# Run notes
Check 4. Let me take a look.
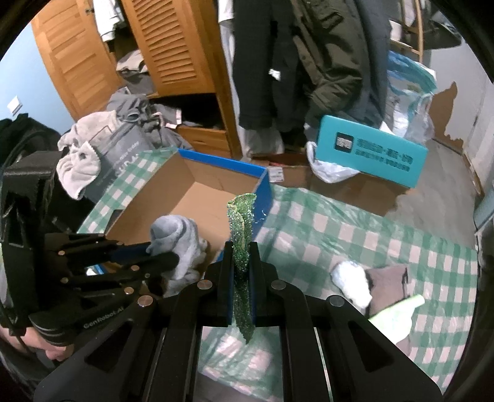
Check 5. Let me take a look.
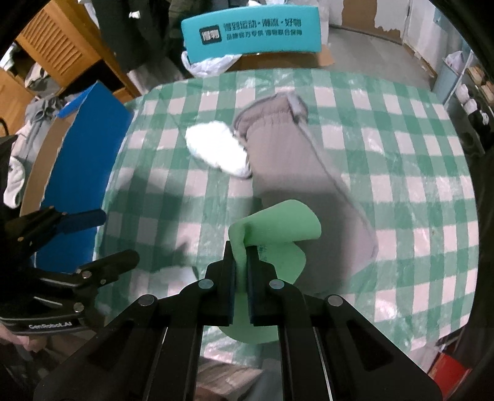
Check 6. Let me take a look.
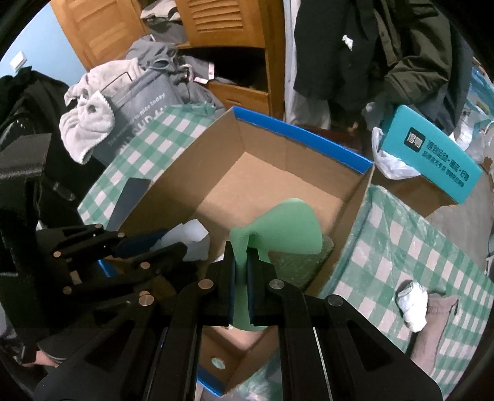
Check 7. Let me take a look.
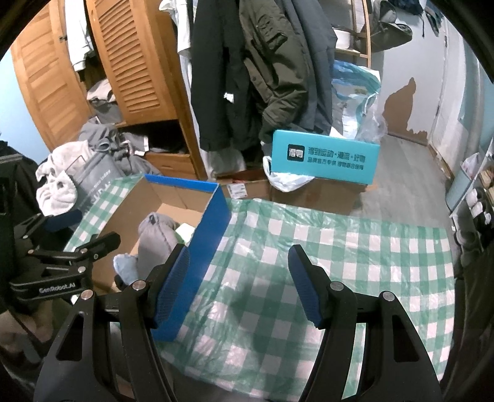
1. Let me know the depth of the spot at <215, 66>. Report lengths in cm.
about 49.5 centimeters
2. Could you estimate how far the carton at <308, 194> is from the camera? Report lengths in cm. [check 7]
about 64.2 centimeters
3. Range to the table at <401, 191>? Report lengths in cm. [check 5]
about 17.4 centimeters
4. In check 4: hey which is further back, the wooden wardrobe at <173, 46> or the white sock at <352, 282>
the wooden wardrobe
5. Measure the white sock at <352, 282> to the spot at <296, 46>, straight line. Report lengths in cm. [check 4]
about 60.2 centimeters
